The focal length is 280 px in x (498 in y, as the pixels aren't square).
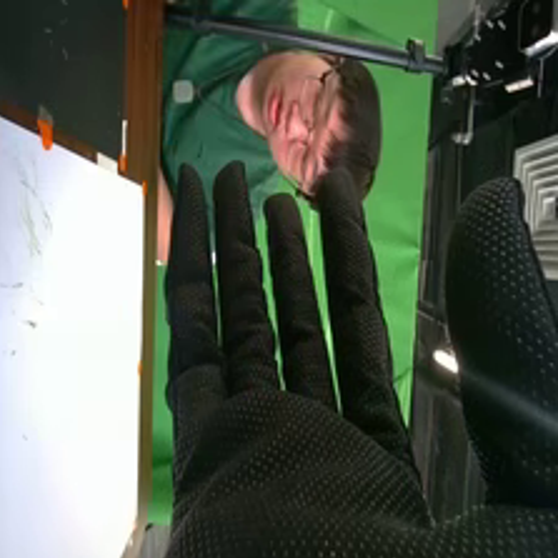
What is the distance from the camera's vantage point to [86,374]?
285 millimetres

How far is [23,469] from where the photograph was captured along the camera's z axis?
0.699ft

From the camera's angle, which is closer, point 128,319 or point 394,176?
point 128,319

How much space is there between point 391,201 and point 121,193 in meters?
1.330

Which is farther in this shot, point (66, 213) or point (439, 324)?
point (439, 324)

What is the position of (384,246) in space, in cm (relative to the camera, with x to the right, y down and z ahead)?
(53.3, -9.3, 142.9)

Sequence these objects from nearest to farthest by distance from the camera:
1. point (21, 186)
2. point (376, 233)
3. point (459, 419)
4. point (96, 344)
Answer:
point (21, 186) < point (96, 344) < point (376, 233) < point (459, 419)

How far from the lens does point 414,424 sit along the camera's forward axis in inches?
108.52

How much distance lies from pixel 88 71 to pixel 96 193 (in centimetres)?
6.8

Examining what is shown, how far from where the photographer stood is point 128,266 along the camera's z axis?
37.3cm

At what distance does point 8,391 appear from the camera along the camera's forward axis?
0.198 metres

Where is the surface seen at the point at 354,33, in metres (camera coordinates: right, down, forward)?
(0.367, -0.674, 1.371)

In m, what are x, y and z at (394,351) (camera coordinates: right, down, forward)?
(0.612, 0.217, 1.495)

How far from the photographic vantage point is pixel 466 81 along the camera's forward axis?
19.39 inches

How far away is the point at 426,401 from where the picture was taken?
2.620 metres

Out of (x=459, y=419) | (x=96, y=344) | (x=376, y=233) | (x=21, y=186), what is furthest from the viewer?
(x=459, y=419)

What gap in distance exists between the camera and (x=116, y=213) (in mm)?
337

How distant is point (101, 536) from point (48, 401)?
13.8cm

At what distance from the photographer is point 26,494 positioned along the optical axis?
216mm

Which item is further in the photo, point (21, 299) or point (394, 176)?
point (394, 176)

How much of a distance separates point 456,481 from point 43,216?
282.0cm

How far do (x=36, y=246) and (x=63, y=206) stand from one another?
37 millimetres

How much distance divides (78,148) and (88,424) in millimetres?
156
